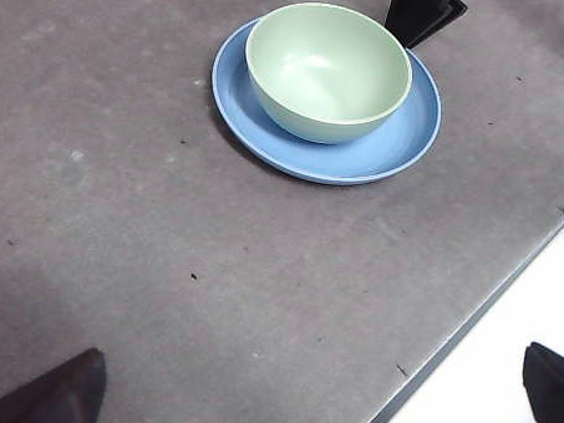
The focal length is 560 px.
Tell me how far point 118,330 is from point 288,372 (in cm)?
11.3

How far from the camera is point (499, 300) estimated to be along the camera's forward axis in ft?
1.39

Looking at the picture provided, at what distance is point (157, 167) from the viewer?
452mm

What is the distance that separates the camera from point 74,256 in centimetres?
40.0

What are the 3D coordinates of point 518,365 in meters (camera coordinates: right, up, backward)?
(0.169, -0.110, -0.393)

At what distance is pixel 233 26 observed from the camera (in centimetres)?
56.1

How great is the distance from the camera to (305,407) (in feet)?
1.18

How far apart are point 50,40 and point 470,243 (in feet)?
1.31

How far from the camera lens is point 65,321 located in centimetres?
37.3

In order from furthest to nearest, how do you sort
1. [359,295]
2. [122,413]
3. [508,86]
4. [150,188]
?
[508,86], [150,188], [359,295], [122,413]

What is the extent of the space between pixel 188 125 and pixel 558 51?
0.42 metres

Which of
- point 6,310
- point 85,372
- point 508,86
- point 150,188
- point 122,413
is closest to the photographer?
point 85,372

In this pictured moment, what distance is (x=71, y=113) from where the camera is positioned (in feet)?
1.55

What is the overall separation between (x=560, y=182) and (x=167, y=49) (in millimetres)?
378

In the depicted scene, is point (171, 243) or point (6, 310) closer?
point (6, 310)

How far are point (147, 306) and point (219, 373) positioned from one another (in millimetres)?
68

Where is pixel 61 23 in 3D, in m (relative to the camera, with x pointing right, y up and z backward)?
(-0.197, 0.169, -0.528)

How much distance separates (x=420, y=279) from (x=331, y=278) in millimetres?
69

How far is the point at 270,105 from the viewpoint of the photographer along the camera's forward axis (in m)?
0.45

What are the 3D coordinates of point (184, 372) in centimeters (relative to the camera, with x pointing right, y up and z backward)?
(-6.2, -10.3, -36.3)

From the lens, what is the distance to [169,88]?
19.73 inches

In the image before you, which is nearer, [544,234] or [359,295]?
[359,295]

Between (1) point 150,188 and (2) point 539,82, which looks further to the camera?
(2) point 539,82
